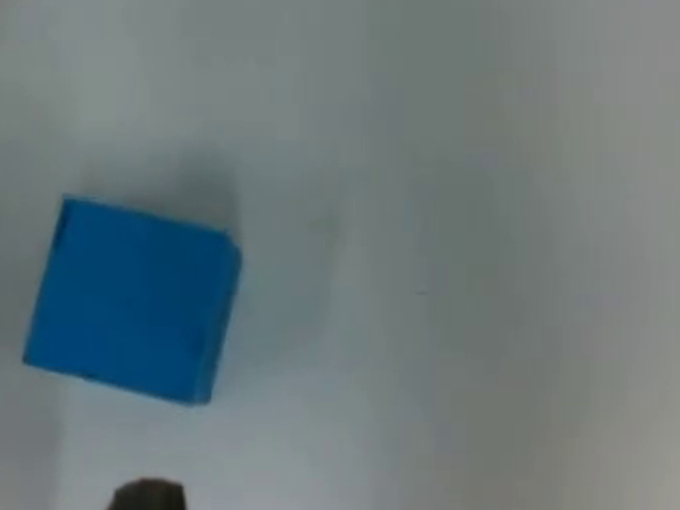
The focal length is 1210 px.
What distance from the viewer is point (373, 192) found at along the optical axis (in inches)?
15.59

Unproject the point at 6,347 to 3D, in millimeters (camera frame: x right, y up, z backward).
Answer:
(-108, -30, -389)

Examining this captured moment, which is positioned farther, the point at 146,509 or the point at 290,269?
the point at 290,269

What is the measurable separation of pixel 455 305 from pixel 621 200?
0.06m

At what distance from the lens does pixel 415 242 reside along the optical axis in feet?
1.29

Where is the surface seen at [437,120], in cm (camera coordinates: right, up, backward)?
(3.2, 4.4, -40.0)

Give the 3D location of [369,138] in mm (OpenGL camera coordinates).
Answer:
(10, 38, -399)

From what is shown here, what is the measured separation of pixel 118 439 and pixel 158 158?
0.304 ft

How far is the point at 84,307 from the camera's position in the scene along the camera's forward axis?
340 millimetres

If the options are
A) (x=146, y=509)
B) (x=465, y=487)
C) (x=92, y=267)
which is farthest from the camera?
(x=465, y=487)

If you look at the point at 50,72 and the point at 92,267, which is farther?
the point at 50,72

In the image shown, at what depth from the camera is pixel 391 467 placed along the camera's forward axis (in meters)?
0.38

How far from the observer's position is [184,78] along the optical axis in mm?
401

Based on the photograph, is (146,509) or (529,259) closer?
(146,509)

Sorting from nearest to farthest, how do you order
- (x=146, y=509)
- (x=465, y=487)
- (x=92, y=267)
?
(x=146, y=509), (x=92, y=267), (x=465, y=487)

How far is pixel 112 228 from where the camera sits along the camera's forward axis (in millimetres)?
345

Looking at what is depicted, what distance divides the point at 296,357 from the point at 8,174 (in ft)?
0.37

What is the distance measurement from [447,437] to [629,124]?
4.57 inches

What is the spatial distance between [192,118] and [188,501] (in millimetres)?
124

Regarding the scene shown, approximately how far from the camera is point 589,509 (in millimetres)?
382

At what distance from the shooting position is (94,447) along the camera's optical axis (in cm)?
38.4

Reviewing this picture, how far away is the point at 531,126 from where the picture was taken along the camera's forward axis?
0.40 m
